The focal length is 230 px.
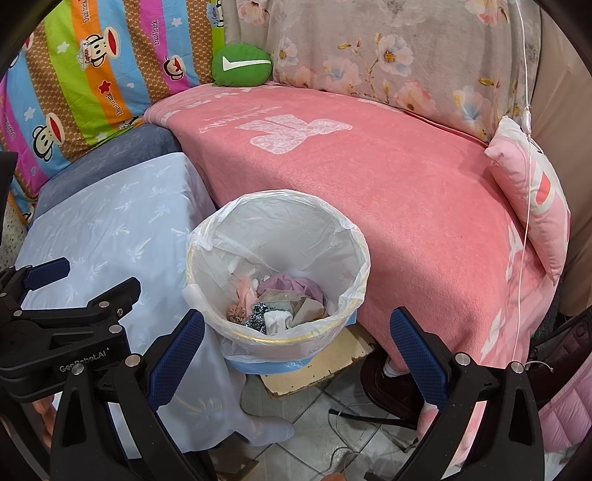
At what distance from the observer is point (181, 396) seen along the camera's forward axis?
0.593 ft

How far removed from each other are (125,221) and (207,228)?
8.31 inches

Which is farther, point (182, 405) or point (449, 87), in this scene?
point (449, 87)

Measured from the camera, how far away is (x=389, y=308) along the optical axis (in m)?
0.34

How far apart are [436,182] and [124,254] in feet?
1.94

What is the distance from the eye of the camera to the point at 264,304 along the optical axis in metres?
0.42

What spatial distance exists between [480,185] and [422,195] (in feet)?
0.70

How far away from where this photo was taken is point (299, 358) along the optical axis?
0.27 metres

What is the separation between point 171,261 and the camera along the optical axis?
304 millimetres

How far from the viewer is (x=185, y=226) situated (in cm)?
35.8

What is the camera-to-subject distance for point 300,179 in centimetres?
38.5

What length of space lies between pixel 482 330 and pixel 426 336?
0.839 feet

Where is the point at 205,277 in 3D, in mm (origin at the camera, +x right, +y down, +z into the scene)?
(-133, 53, 314)

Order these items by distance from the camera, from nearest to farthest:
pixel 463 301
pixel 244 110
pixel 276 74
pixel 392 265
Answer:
pixel 463 301 < pixel 392 265 < pixel 244 110 < pixel 276 74

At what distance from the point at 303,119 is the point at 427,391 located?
66.5cm

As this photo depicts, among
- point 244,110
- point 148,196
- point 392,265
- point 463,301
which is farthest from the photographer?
point 244,110

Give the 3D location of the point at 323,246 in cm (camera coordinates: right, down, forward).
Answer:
(4.8, 1.1, 40.3)

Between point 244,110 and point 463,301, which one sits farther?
point 244,110

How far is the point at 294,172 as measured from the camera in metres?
0.40

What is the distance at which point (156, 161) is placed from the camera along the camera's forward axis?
1.760 feet

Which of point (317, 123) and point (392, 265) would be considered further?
point (317, 123)

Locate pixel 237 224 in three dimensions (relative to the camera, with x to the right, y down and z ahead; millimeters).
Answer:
(-99, -28, 383)

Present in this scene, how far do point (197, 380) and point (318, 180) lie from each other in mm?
338
